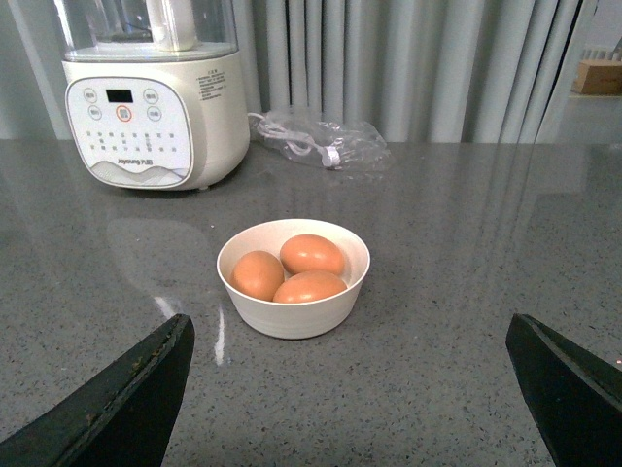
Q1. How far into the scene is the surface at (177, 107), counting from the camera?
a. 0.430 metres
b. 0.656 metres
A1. a. 0.430 metres

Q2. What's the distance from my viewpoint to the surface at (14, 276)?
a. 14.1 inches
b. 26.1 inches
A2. a. 14.1 inches

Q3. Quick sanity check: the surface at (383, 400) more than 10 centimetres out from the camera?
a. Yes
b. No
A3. a. Yes

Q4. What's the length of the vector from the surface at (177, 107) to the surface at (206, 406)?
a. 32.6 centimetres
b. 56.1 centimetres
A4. a. 32.6 centimetres

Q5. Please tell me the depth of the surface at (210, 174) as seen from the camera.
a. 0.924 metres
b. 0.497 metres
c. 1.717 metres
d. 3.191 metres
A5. b. 0.497 metres

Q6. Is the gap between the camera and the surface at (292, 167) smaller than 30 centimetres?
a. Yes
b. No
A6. b. No

